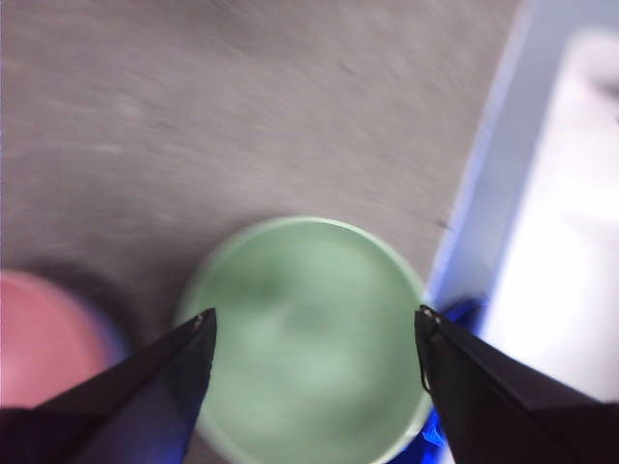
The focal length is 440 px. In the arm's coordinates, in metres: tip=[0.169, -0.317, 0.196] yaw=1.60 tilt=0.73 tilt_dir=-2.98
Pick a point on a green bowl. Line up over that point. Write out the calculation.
Green bowl: pixel (316, 382)
Spot straight below the gripper: (351, 366)
Gap right in the picture: about -0.024 m
Gap up in the picture: about -0.010 m
Picture right, in the arm's axes = (cos(yaw), sin(yaw)) = (cos(1.60), sin(1.60)) = (-0.029, 1.000)
Picture up, in the arm's axes = (-sin(yaw), cos(yaw)) = (-1.000, -0.029)
Move = gap right * picture right + gap up * picture up = -0.024 * (-0.029, 1.000) + (-0.010) * (-1.000, -0.029) = (0.011, -0.024) m
New position = tip + move = (0.169, -0.317) + (0.011, -0.024) = (0.180, -0.341) m
Length of the move = sqrt(0.011^2 + (-0.024)^2) = 0.026 m
Already lined up (within 0.02 m)? 0.026 >= 0.02, so no
